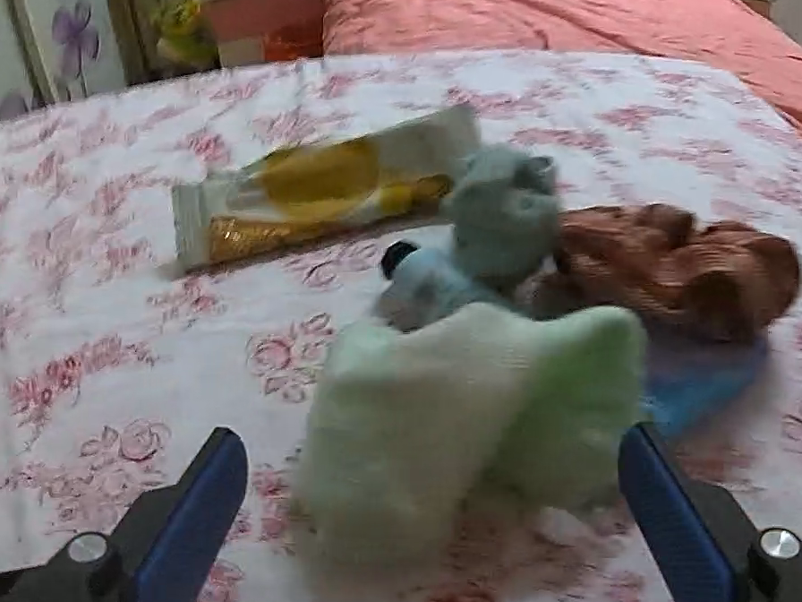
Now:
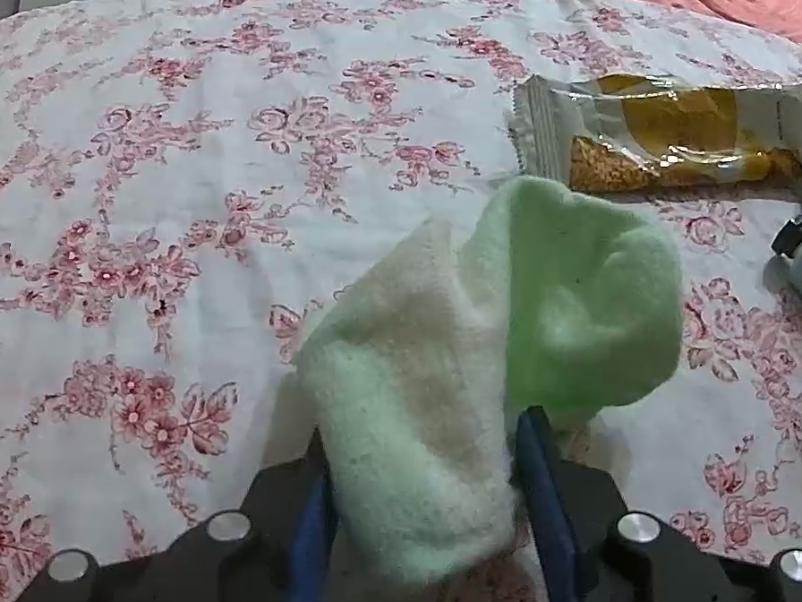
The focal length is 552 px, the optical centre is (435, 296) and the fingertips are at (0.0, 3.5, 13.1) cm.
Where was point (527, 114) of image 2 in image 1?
[177, 209]
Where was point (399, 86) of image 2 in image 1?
[128, 197]
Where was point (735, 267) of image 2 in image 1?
[343, 301]
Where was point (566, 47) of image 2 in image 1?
[279, 126]
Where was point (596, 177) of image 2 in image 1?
[231, 247]
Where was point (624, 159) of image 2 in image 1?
[257, 226]
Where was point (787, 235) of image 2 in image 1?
[390, 263]
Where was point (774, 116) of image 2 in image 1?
[419, 148]
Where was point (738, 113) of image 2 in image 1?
[378, 155]
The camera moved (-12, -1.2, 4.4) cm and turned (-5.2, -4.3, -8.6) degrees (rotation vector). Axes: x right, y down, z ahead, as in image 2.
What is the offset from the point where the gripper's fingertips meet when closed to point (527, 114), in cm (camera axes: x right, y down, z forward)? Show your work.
Match in image 1: (177, 209)
Lens distortion: too large to triangulate
Depth by eye ≈ 18.2 cm
Right of the camera ≈ 3.2 cm
Down from the camera ≈ -6.3 cm
From the fingertips = (right, down, depth) - fingertips = (3.2, -6.3, 18.2) - (0.0, 3.5, 13.1) = (3.2, -9.8, 5.1) cm
Between the fingers? no
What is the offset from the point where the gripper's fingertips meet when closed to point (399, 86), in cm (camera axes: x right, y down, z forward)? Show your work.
Match in image 1: (128, 197)
Lens distortion: too large to triangulate
Depth by eye ≈ 22.3 cm
Right of the camera ≈ -1.5 cm
Down from the camera ≈ -8.9 cm
From the fingertips = (right, down, depth) - fingertips = (-1.5, -8.9, 22.3) - (0.0, 3.5, 13.1) = (-1.5, -12.4, 9.2) cm
Between the fingers? no
